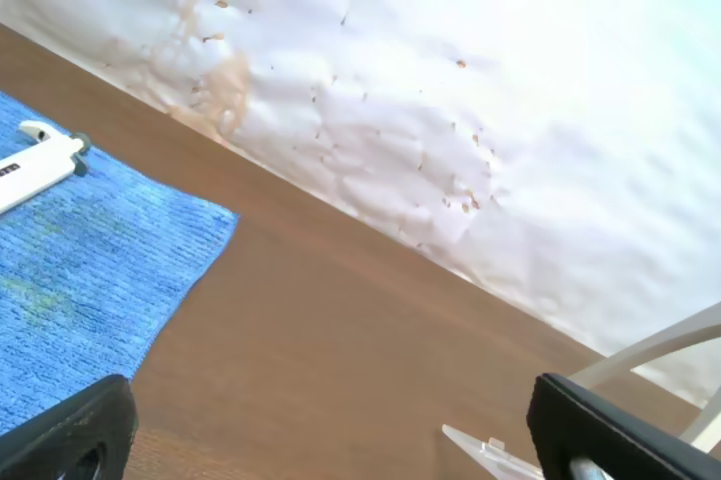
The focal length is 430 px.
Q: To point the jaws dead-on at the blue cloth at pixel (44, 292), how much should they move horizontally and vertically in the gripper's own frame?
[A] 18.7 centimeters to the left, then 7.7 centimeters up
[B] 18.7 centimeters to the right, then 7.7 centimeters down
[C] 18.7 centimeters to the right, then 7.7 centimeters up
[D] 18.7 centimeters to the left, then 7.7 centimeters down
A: D
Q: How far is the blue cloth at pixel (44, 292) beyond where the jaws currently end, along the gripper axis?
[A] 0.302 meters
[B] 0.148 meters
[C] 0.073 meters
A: B
